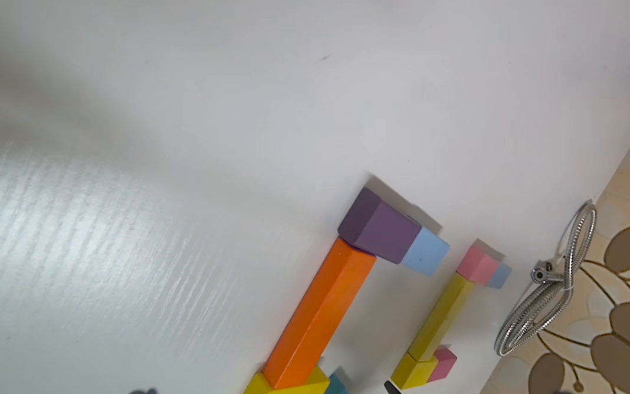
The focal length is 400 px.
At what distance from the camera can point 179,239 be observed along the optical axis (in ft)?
0.539

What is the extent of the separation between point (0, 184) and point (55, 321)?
0.052 m

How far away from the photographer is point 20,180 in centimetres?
12.2

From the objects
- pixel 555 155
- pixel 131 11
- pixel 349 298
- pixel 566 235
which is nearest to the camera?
pixel 131 11

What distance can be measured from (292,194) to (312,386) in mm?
133

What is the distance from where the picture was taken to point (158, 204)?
152 millimetres

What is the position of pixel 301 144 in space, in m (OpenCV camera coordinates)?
(-0.005, -0.022, 0.181)

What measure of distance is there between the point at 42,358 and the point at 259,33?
13.4cm

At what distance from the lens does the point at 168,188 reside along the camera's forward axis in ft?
0.496

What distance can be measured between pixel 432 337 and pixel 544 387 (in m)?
0.536

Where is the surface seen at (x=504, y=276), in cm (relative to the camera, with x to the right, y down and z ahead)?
(21.8, 8.6, 43.6)

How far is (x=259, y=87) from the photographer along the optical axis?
15.5cm

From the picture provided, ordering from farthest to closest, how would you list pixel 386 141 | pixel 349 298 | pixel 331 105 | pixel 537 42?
pixel 537 42
pixel 349 298
pixel 386 141
pixel 331 105

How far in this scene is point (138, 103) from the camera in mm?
132

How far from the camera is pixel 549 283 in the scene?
60.2 centimetres

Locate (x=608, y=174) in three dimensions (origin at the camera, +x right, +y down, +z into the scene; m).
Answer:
(0.503, -0.036, 0.628)

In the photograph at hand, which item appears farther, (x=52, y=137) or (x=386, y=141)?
(x=386, y=141)

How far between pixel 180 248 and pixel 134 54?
73 mm

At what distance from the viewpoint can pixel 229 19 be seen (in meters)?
0.136

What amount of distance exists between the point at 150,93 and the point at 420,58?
5.35 inches

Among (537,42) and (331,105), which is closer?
(331,105)

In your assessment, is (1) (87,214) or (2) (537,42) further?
(2) (537,42)

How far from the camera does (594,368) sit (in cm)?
68.6
